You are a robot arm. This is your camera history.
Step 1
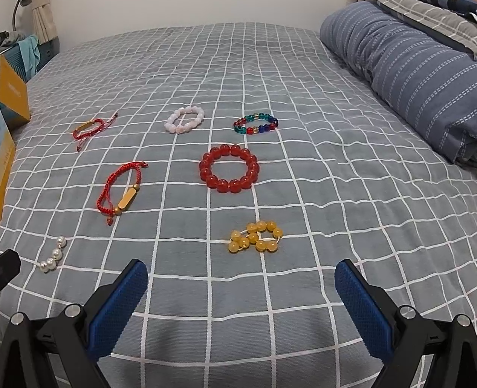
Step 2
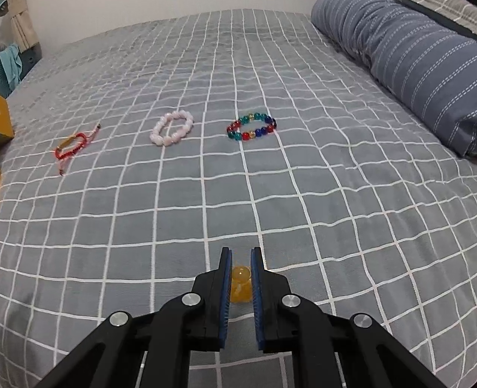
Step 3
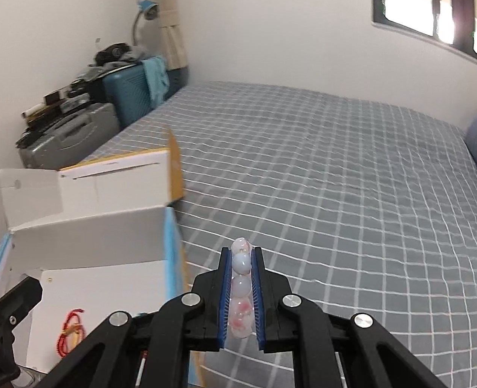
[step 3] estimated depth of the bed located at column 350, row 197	50.0 cm
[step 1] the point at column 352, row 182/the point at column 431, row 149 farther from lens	the point at column 431, row 149
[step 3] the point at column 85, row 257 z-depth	33.9 cm
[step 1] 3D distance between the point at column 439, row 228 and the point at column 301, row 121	27.3 cm
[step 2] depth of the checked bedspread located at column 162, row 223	21.6 cm
